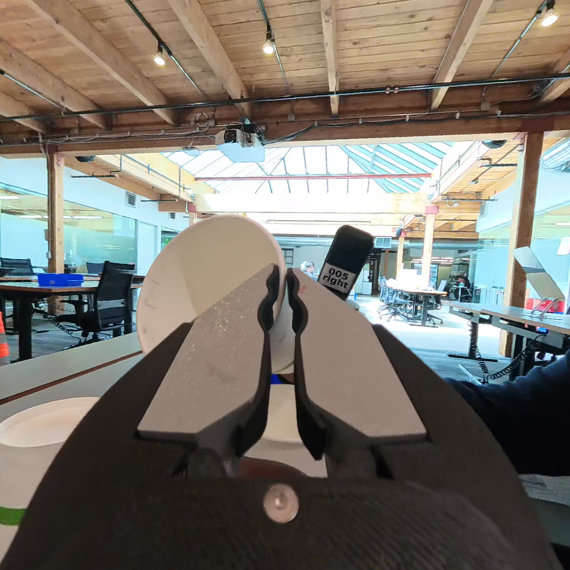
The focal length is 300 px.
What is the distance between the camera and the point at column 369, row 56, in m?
3.48
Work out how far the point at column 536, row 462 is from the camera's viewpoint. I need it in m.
0.36
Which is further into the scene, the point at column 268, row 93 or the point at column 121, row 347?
point at column 268, row 93
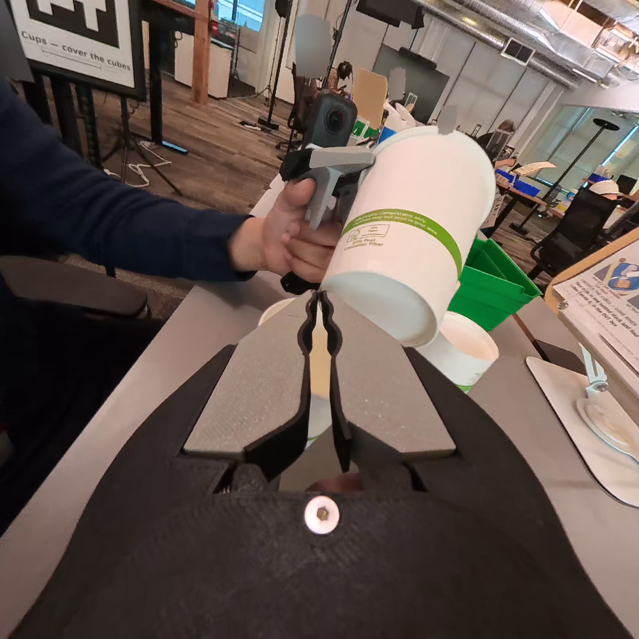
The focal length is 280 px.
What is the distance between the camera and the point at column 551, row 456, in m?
0.34
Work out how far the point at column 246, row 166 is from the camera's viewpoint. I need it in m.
3.14
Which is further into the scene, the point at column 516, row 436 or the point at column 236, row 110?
point at column 236, row 110
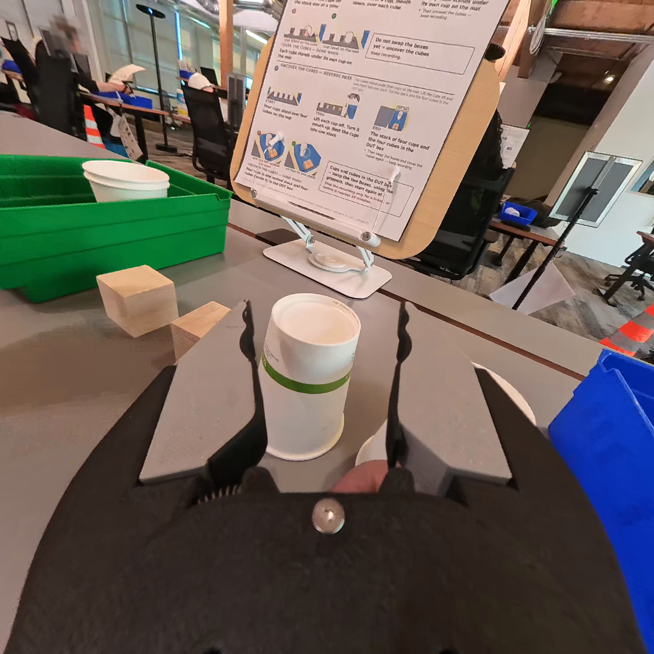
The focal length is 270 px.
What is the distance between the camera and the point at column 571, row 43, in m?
4.90
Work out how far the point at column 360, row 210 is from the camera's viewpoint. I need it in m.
0.37
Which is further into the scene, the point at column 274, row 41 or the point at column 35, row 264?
point at column 274, row 41
